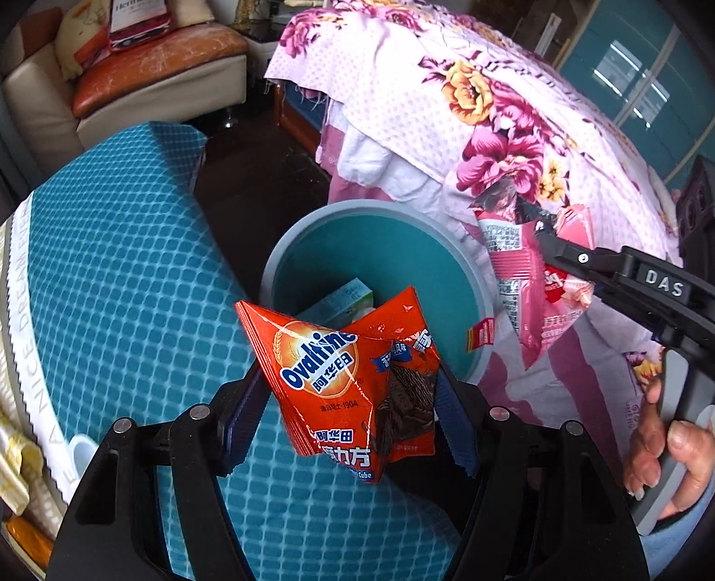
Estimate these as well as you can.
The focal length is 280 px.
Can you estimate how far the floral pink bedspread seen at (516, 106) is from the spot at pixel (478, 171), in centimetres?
11.2 centimetres
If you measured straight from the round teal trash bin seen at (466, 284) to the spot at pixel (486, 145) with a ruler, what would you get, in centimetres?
16.5 centimetres
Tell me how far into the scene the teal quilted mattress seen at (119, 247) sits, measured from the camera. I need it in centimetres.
16.2 centimetres
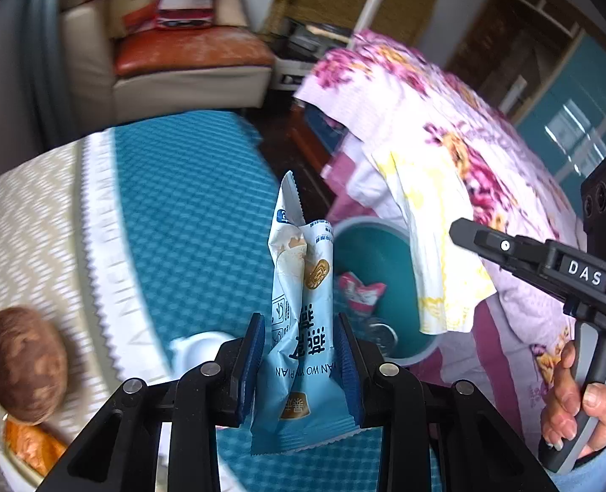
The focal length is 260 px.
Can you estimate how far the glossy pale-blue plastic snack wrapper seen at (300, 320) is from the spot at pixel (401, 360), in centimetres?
26.4 centimetres
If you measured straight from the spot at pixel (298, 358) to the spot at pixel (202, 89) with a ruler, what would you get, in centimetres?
105.7 centimetres
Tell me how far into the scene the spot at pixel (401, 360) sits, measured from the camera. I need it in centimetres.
29.5 centimetres
